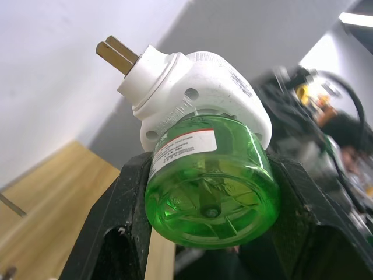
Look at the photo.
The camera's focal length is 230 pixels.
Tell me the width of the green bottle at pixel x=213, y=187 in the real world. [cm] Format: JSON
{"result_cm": 3.8}
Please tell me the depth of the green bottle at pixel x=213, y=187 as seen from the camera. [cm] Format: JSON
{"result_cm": 6.6}
